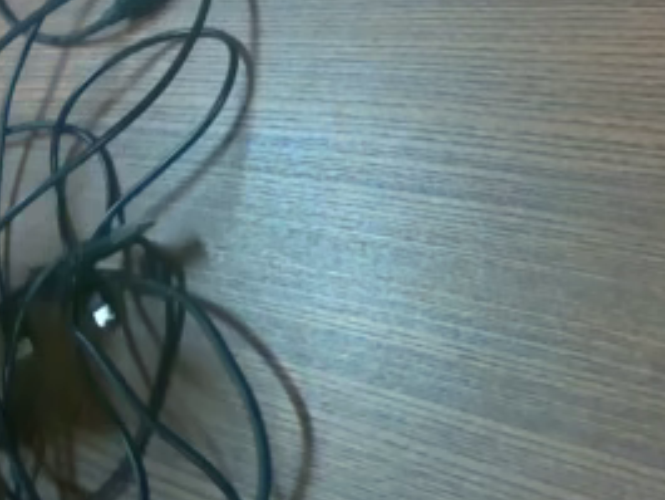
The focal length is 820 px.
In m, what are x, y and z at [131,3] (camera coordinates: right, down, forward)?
(-0.088, -0.109, 0.359)

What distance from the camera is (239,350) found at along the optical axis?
0.30m

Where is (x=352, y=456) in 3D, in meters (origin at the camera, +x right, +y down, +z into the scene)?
(0.007, 0.065, 0.264)

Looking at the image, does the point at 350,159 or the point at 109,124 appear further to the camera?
the point at 109,124

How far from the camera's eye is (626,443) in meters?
0.22

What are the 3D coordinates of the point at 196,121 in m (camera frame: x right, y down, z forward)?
(-0.054, -0.052, 0.330)

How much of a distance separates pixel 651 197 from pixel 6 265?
27.6 centimetres

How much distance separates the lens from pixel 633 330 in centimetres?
22.6

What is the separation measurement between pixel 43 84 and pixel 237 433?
0.20 m

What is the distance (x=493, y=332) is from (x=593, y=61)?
0.09m

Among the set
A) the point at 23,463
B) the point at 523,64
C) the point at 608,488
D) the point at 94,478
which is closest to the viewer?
the point at 608,488

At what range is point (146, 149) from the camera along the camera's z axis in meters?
0.34

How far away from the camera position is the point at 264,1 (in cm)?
32.4

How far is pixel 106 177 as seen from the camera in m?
0.35

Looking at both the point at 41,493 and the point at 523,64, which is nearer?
the point at 523,64

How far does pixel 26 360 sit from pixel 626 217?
0.25 m

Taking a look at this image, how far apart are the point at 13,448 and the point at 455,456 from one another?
0.19 metres

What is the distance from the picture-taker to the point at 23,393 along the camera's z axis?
0.35m

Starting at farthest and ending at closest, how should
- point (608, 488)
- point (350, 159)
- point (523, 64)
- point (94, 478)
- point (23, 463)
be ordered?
point (23, 463) → point (94, 478) → point (350, 159) → point (523, 64) → point (608, 488)

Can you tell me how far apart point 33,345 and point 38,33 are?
0.15 metres

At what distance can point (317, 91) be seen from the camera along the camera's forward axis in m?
0.30

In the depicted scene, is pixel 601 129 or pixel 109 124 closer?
pixel 601 129

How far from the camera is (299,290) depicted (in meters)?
0.29
